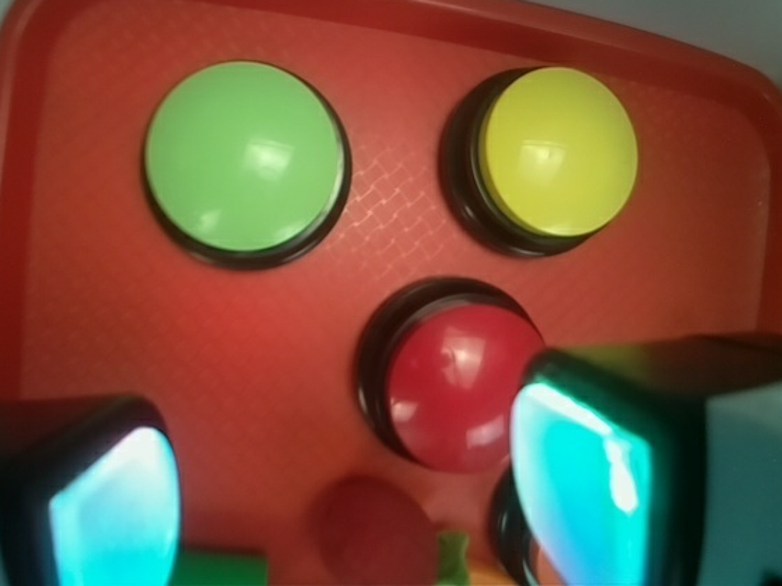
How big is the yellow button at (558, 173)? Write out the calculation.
True size: about 6.8 cm
Endpoints: (558, 67), (558, 235)
Size in the image = 235 - 67 = 168 px
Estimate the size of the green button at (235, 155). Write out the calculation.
True size: about 7.2 cm
Endpoints: (147, 143), (343, 171)
Size in the image = sqrt((343 - 147)^2 + (171 - 143)^2) = 198 px
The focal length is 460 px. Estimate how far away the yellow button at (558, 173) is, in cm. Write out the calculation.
Depth = focal length * true size / size in the image = 460 * 6.8 / 168 = 18.6 cm
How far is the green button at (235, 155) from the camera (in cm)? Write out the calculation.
Depth = focal length * true size / size in the image = 460 * 7.2 / 198 = 16.7 cm
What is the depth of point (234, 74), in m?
0.166
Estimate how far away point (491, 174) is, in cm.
18.0
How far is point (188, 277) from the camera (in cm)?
19.7
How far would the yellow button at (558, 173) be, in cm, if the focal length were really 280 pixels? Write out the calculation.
Depth = focal length * true size / size in the image = 280 * 6.8 / 168 = 11.3 cm
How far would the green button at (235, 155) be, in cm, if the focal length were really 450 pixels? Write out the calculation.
Depth = focal length * true size / size in the image = 450 * 7.2 / 198 = 16.4 cm
